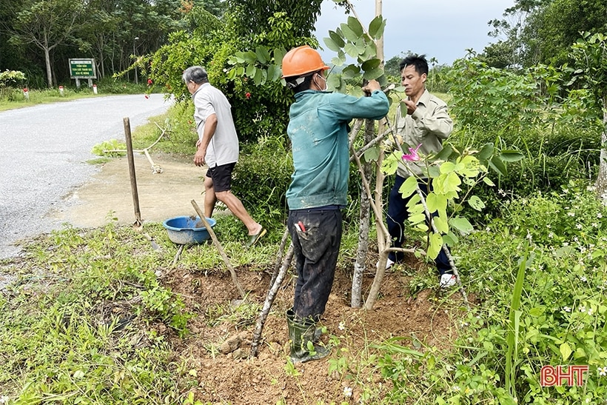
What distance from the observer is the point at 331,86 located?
2469 mm

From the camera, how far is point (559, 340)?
2.03 meters

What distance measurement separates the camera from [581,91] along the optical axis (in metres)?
4.87

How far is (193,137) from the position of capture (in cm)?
1172

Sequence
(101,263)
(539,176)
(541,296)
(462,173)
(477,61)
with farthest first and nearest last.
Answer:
(477,61)
(539,176)
(101,263)
(541,296)
(462,173)

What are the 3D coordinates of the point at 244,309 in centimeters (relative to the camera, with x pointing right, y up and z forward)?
(-43, -79, 331)

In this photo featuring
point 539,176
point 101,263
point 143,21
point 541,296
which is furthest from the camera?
point 143,21

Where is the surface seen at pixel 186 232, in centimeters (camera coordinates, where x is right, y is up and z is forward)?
(-112, -29, 430)

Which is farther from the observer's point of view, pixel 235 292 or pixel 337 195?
pixel 235 292

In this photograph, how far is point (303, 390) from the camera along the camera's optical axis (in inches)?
97.0

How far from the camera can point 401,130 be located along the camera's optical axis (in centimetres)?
356

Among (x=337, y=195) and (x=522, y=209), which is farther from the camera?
(x=522, y=209)

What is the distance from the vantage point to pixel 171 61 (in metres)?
7.76

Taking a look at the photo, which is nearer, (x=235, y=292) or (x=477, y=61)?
(x=235, y=292)

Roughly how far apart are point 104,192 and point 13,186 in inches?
57.7

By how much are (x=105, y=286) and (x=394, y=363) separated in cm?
212

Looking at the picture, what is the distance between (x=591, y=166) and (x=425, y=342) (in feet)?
12.8

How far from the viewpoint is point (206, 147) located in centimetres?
439

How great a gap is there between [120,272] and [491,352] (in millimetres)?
2576

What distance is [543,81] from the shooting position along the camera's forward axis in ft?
19.7

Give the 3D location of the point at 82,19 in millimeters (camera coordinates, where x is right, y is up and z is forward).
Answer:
(-14884, 12316, 30219)

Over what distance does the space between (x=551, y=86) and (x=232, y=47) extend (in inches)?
177

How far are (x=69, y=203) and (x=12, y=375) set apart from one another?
3.91 meters
